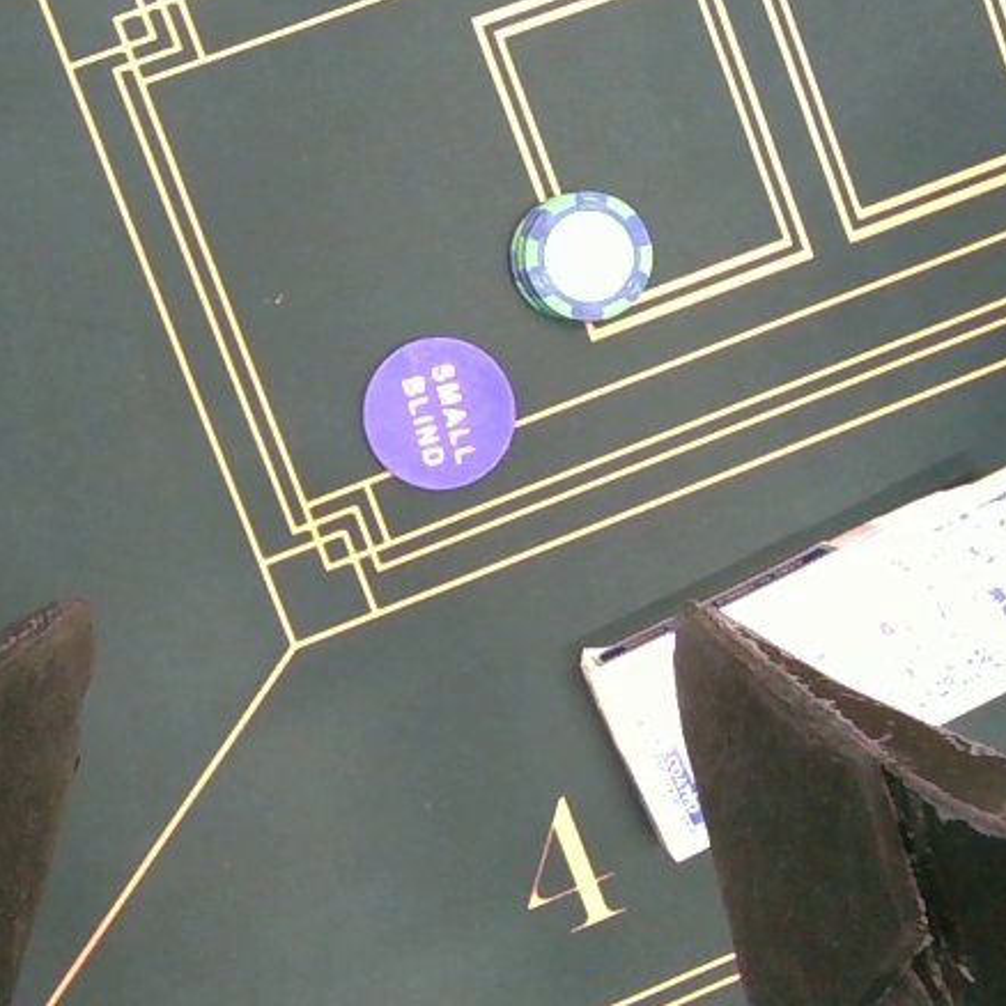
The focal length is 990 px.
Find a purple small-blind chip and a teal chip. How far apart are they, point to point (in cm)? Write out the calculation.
Purple small-blind chip: pixel (439, 416), depth ≈ 30.8 cm
Teal chip: pixel (582, 253), depth ≈ 30.2 cm
Offset in the image plane ≈ 6.6 cm
Depth offset = 30.8 - 30.2 = 0.6 cm
Distance = sqrt(offset in the image plane^2 + depth offset^2) = sqrt(6.6^2 + 0.6^2) = 6.6 cm
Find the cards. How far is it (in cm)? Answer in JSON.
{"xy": [917, 605], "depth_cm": 30.7}
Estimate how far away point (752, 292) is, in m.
0.317
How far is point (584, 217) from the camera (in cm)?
30.2
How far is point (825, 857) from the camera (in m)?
0.094
